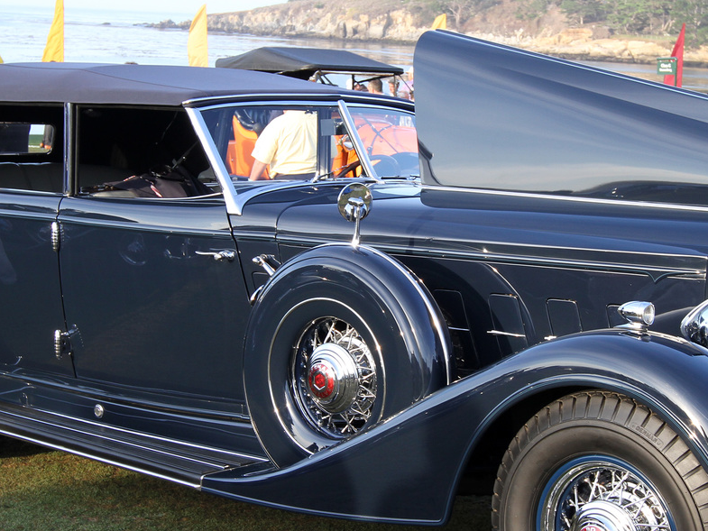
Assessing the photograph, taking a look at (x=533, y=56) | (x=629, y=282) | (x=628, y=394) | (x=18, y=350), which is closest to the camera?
(x=628, y=394)

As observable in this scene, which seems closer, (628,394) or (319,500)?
(628,394)

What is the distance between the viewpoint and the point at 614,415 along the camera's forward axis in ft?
9.57

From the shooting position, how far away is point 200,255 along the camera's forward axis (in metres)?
4.20

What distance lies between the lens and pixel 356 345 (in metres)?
3.71

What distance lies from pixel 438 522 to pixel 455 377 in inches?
20.3

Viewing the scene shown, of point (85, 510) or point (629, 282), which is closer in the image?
point (629, 282)

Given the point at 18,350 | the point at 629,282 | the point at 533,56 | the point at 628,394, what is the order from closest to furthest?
1. the point at 628,394
2. the point at 629,282
3. the point at 533,56
4. the point at 18,350

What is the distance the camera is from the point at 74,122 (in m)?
4.58

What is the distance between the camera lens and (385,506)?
3392 millimetres

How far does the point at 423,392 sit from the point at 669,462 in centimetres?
92

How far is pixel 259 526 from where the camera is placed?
419cm

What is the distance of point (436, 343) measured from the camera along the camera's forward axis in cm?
348

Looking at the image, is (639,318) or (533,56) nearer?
(639,318)

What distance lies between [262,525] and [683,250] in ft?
6.46

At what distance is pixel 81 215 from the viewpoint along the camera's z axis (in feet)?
14.7

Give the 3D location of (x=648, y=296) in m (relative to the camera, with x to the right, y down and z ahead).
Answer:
(0.95, 0.10, 3.41)

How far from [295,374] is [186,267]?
2.32 ft

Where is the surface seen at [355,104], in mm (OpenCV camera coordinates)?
(10, -721, 4811)

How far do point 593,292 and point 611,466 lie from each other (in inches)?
28.2

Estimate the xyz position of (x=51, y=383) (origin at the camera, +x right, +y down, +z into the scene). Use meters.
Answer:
(-1.32, 0.52, 4.73)

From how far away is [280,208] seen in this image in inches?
163

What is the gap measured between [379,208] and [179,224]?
2.61ft
